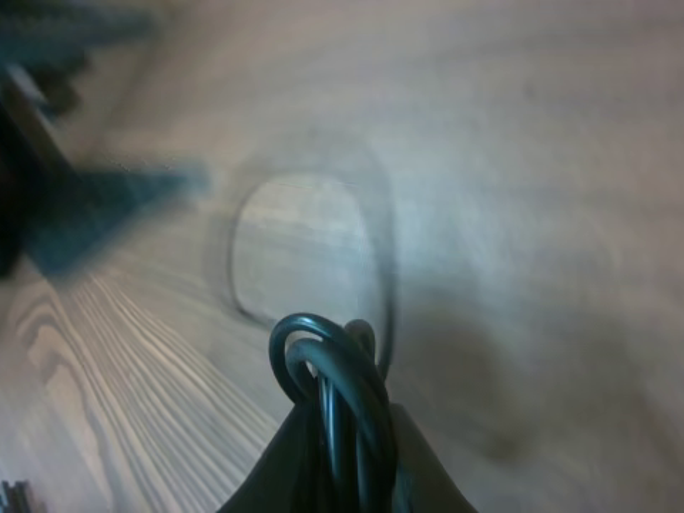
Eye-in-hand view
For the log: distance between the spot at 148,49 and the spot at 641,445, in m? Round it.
The distance is about 0.97 meters.
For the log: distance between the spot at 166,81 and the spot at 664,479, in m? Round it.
The distance is about 0.78 meters.
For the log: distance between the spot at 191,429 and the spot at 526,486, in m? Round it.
The distance is about 0.26 meters.
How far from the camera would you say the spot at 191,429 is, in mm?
I'd estimate 357 millimeters.
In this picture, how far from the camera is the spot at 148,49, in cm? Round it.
Roughly 88 centimeters from the viewpoint.
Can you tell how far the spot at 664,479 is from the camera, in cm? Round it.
Its depth is about 17 centimeters.
